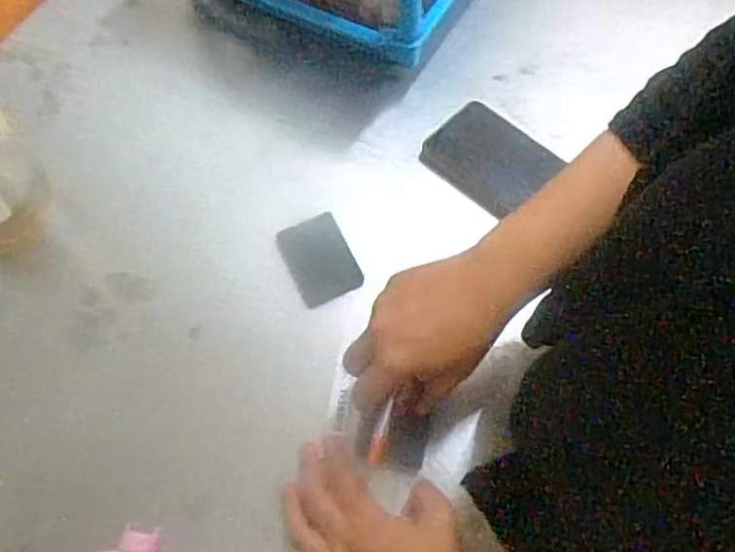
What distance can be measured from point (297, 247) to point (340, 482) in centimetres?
20.3

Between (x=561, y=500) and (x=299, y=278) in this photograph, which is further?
(x=299, y=278)

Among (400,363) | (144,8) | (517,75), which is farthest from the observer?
(144,8)

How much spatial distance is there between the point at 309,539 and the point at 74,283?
30.5cm

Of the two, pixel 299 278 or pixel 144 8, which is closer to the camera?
pixel 299 278

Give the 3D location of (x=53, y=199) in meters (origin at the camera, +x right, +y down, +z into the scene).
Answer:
(-0.301, -0.073, 0.629)

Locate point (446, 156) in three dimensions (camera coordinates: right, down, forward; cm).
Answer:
(7.4, -11.1, 60.7)

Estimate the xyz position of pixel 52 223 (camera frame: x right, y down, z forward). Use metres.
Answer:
(-0.295, -0.050, 0.614)

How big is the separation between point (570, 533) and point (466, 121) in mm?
372

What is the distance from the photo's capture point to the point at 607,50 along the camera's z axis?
2.262 feet

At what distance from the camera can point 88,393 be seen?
54.2 cm

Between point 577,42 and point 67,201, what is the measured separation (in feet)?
1.788

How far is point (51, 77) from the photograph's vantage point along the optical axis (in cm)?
69.2

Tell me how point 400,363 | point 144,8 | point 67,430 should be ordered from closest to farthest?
point 400,363 < point 67,430 < point 144,8

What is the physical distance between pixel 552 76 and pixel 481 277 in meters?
0.362

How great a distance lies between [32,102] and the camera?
0.674 m

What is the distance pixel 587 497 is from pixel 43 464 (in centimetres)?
40.0

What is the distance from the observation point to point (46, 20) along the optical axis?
0.707m

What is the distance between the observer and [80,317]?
56.0 centimetres

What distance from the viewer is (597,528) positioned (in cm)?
40.4

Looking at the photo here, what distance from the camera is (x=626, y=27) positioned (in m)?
0.697

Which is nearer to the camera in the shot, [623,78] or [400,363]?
[400,363]

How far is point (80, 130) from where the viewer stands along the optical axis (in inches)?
26.76
